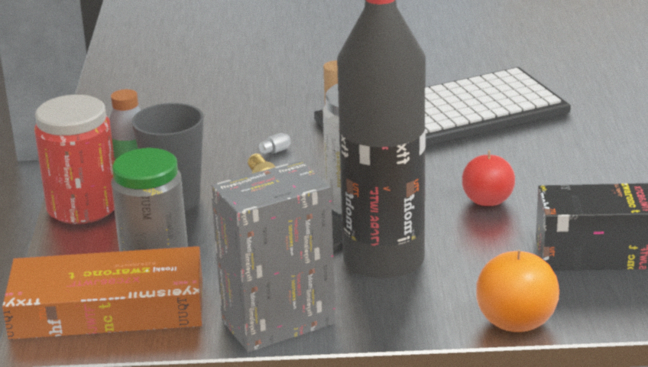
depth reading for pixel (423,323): 1.4 m
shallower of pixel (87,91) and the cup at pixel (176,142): the cup at pixel (176,142)
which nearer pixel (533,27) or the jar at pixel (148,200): the jar at pixel (148,200)
